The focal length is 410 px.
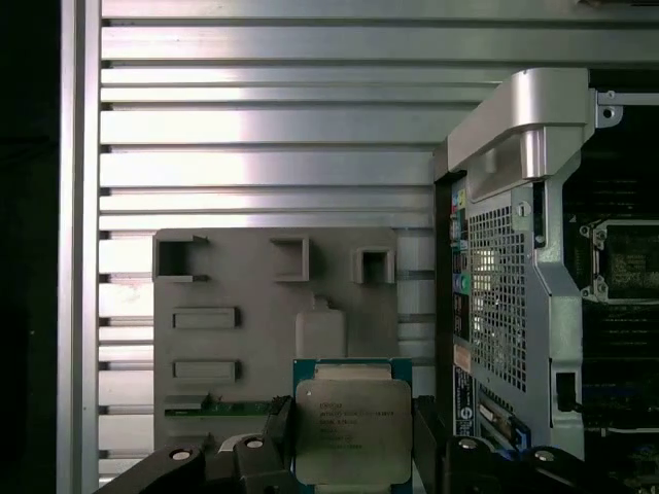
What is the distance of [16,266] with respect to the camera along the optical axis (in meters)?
1.19

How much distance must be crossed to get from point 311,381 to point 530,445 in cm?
15.2

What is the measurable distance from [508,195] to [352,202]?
0.15 meters

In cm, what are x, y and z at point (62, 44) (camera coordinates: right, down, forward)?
(-24.8, -19.4, 37.5)

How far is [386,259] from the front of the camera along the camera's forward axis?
0.34 meters

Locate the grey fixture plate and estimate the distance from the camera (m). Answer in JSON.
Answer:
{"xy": [256, 309], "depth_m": 0.366}

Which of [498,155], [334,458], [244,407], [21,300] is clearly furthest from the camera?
[21,300]

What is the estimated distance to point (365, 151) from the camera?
1.240 feet

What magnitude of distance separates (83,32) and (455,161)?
14.19 inches

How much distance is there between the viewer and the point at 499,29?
383mm

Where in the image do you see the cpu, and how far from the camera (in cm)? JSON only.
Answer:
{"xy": [353, 424], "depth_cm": 15.0}

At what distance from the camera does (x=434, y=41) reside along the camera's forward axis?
381 millimetres

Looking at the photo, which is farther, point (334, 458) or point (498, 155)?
point (498, 155)

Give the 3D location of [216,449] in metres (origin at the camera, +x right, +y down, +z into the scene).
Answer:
(-0.098, 0.173, 0.356)

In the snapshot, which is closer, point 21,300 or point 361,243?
point 361,243

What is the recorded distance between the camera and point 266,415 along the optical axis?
0.34m

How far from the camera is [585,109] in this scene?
209 mm

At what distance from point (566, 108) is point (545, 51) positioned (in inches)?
8.80

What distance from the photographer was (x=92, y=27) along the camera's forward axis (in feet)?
1.24
